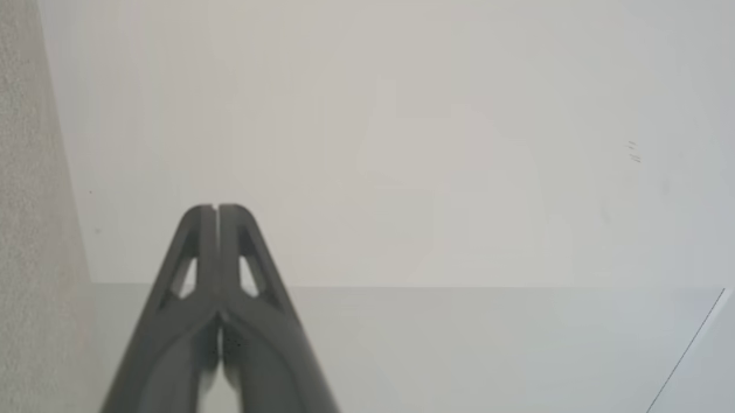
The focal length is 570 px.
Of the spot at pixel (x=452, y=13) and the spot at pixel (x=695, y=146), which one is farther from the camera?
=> spot at pixel (x=695, y=146)
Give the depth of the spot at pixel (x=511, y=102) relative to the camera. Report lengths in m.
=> 0.652
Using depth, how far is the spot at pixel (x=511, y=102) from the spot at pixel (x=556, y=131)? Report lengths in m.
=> 0.064
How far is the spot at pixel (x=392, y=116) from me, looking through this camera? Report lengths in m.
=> 0.646
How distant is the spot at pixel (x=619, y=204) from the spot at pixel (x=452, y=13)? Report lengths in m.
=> 0.311
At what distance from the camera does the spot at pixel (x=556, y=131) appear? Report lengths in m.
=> 0.677
